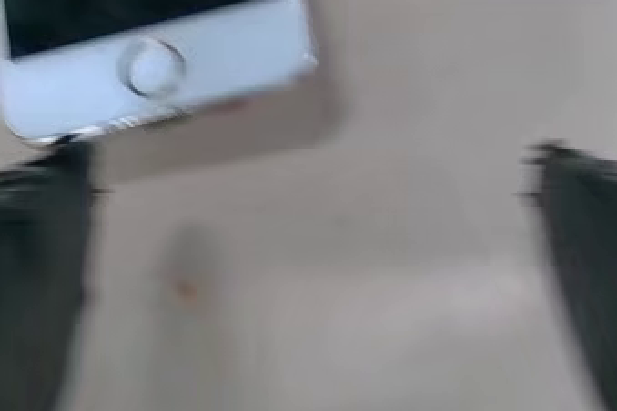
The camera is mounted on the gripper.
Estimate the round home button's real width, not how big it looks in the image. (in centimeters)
1.1 centimeters

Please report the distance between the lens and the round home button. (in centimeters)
12.5 centimeters

